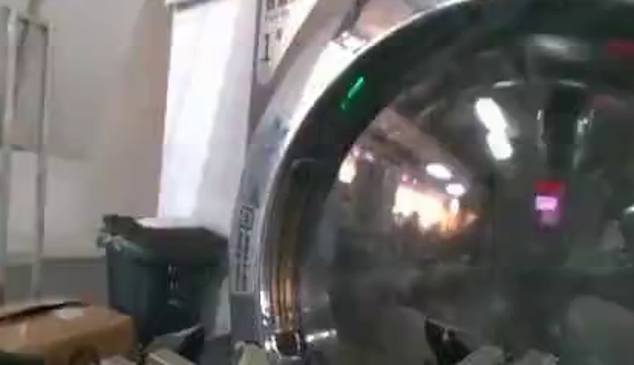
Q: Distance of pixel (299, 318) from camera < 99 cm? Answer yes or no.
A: Yes
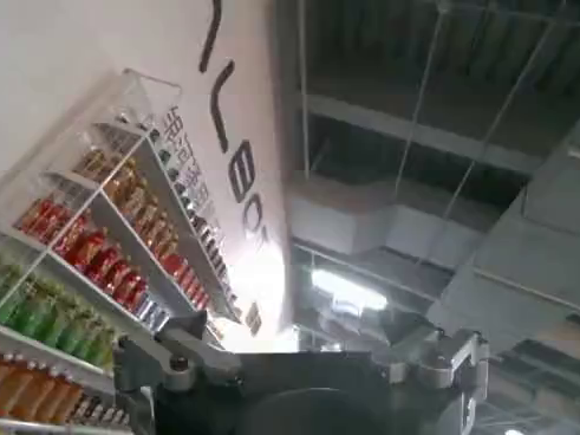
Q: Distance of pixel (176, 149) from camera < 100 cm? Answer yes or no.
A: No
